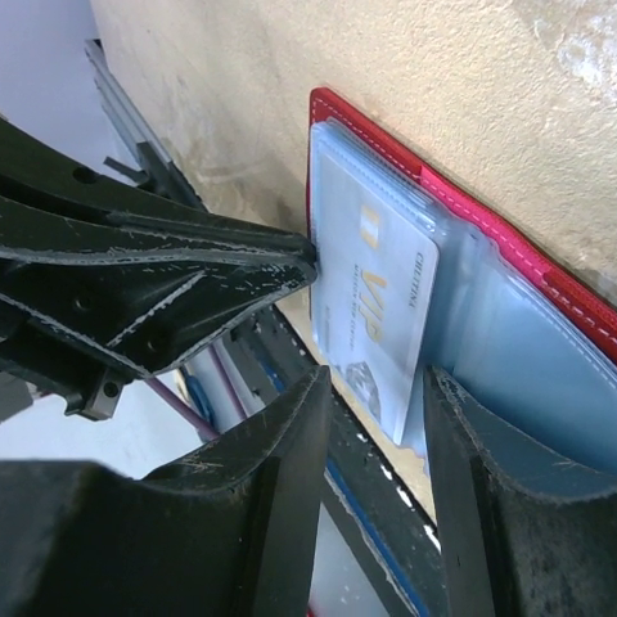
> Distance, please: fingertips to the silvery-grey credit card at 378,256. Answer in centimetres. Answer in a sentence.
I estimate 3.6 cm.
